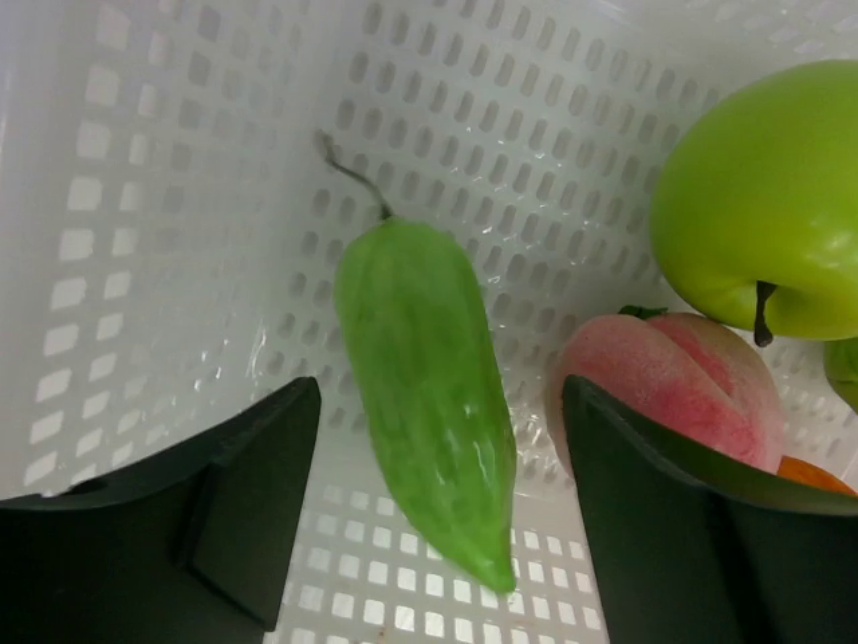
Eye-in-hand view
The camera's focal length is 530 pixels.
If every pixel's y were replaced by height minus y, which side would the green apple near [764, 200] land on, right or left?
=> right
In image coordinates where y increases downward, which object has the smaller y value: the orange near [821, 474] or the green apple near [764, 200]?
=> the green apple
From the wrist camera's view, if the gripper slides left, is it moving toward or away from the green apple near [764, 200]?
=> away from
